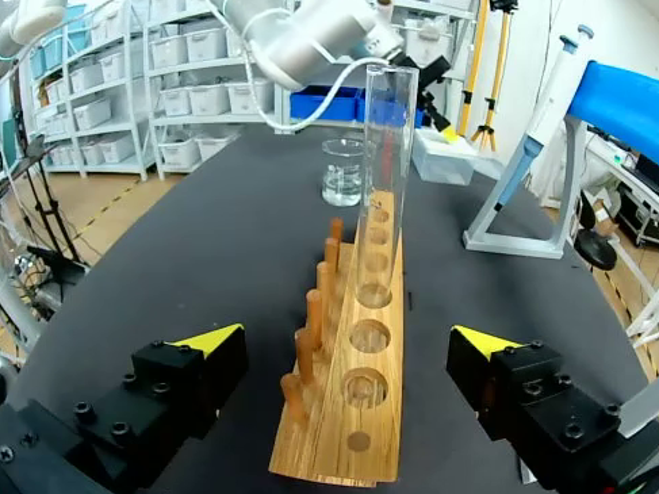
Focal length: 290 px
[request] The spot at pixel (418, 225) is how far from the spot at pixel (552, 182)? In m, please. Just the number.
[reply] 2.508
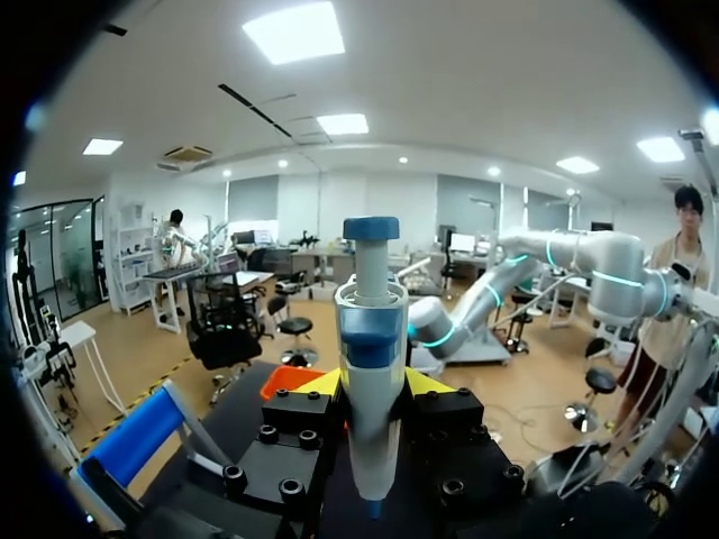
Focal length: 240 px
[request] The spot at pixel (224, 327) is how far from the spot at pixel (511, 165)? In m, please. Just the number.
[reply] 4.628
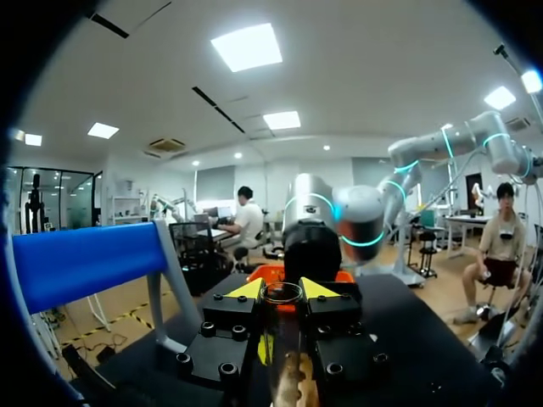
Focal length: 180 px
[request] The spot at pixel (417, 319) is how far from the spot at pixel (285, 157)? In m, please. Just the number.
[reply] 5.237
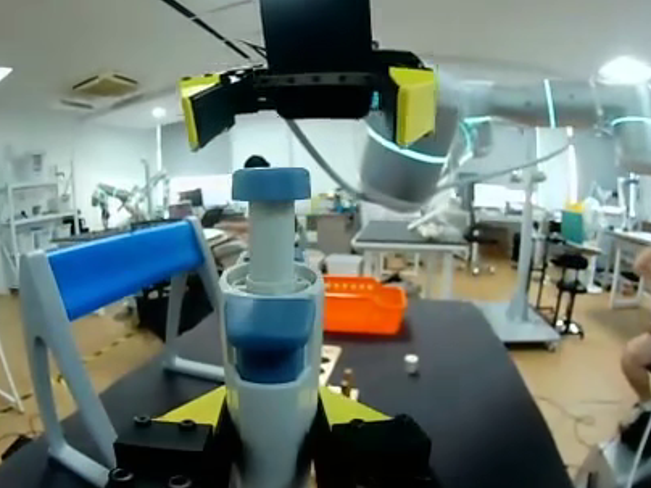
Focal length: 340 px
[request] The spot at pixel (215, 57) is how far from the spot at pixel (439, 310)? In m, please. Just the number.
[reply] 3.676
